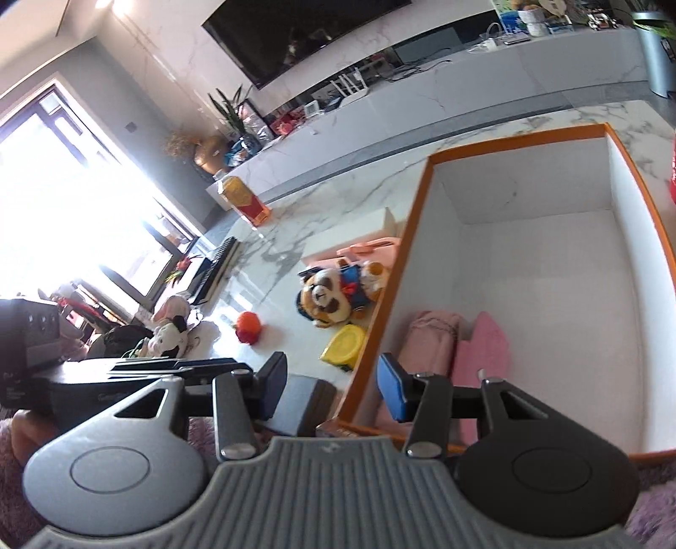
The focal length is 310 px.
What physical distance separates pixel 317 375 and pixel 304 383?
0.048m

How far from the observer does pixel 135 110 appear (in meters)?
2.206

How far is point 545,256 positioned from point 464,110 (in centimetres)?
156.7

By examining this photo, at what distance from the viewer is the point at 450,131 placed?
1441 mm

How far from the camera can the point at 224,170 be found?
248.1 centimetres

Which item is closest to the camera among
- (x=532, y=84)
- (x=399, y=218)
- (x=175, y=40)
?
(x=399, y=218)

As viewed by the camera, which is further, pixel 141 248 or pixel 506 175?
pixel 141 248

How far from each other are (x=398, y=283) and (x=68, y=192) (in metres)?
3.057

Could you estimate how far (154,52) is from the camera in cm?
179.8

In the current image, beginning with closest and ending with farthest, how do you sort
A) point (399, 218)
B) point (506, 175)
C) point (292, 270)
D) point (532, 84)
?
point (506, 175), point (399, 218), point (292, 270), point (532, 84)

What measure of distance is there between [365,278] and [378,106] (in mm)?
1633

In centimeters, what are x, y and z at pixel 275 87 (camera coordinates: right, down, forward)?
(-42.1, -141.5, 192.6)

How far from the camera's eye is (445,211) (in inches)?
14.08

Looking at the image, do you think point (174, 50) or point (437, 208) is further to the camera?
point (174, 50)

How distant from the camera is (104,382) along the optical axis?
0.521 feet

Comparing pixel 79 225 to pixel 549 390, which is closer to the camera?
pixel 549 390

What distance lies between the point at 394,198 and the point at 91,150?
3059 mm

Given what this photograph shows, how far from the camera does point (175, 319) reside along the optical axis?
0.639 m

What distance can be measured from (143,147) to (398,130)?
225.7cm

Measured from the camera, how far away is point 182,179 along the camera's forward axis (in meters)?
2.643

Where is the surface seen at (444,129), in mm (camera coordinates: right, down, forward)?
(593, -835, 1484)

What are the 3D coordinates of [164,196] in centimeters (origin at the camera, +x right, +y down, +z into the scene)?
(-157.1, -82.4, 256.4)

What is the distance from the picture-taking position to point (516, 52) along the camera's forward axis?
106.6cm
